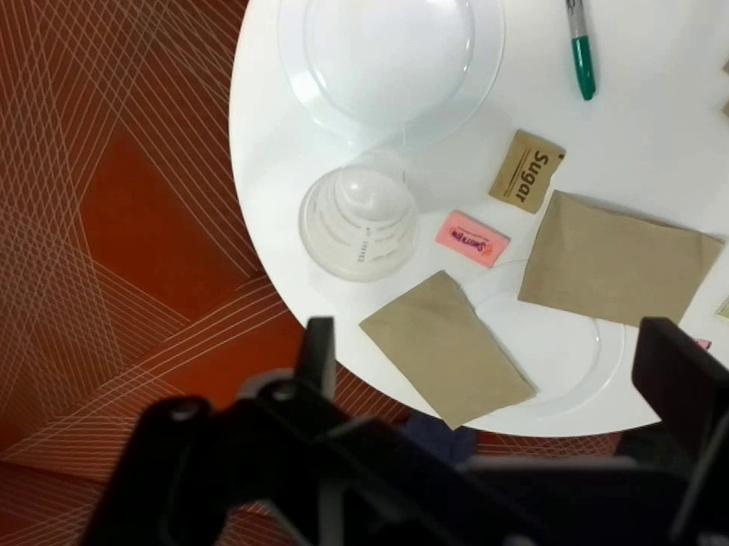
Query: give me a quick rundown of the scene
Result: A round white table is seen from above, with plates, a clear cup, brown napkins, a sugar packet, a pink packet and a green-capped marker on it. The floor beside it is reddish-orange carpet with a pattern of thin pale lines. Black gripper parts fill much of the bottom of the frame.
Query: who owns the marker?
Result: Can't tell who owns the marker from the photo.
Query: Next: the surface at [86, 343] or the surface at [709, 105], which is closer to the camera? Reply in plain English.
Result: The surface at [709, 105], I think.
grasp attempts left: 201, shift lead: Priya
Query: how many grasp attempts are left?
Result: 201 grasp attempts
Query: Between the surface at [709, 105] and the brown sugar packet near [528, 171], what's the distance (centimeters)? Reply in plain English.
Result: About 15.3 cm apart.
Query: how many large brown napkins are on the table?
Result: There are two large brown napkins on the table.
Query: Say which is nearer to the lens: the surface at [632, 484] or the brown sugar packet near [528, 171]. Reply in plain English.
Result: The surface at [632, 484] is nearer the lens.
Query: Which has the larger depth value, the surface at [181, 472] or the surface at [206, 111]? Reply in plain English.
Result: Looks like the surface at [206, 111].
